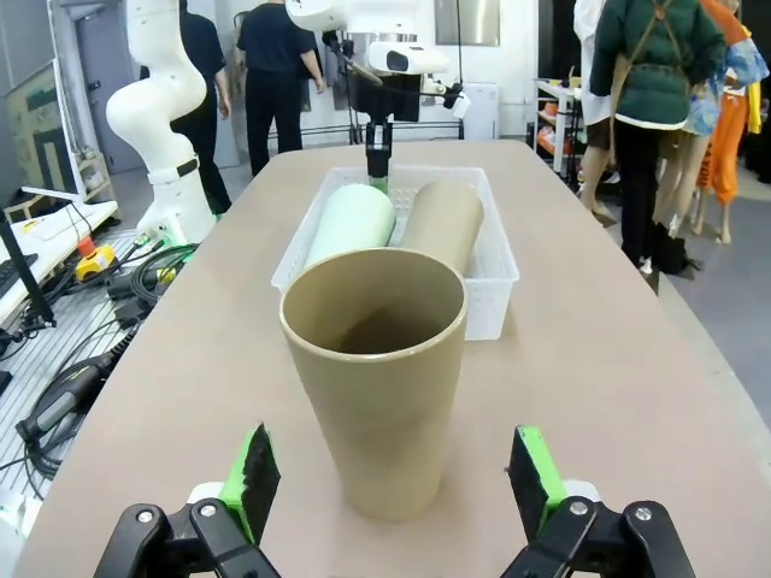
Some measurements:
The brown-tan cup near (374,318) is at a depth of 25.0 cm.
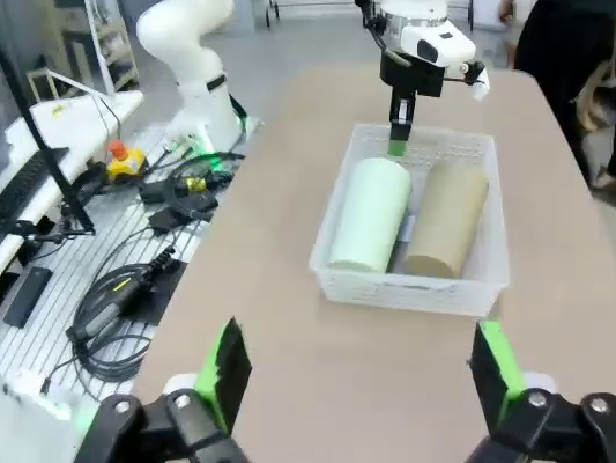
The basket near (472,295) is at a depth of 42.6 cm.
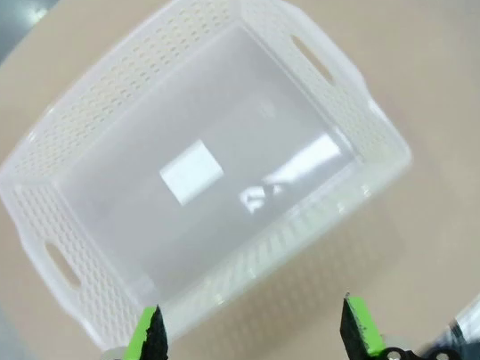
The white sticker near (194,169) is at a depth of 29.4 cm.
